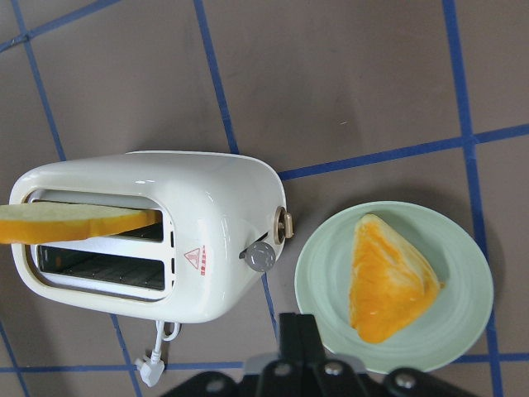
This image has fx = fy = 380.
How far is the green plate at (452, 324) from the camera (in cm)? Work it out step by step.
Physical size ≈ 19.7 cm
Opposite edges: (295, 287), (492, 287)
Size in the image = 492 - 295 = 197 px
Depth = focal length × physical size / size in the image = 380 × 19.7 / 197 = 38.0 cm
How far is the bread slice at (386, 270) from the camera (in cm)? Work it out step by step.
Physical size ≈ 9.2 cm
Opposite edges: (350, 308), (412, 245)
Size in the image = √((412 - 350)² + (308 - 245)²) = 88 px
Depth = focal length × physical size / size in the image = 380 × 9.2 / 88 = 39.7 cm
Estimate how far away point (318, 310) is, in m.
0.445
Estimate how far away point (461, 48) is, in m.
0.351
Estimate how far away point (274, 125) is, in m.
0.420
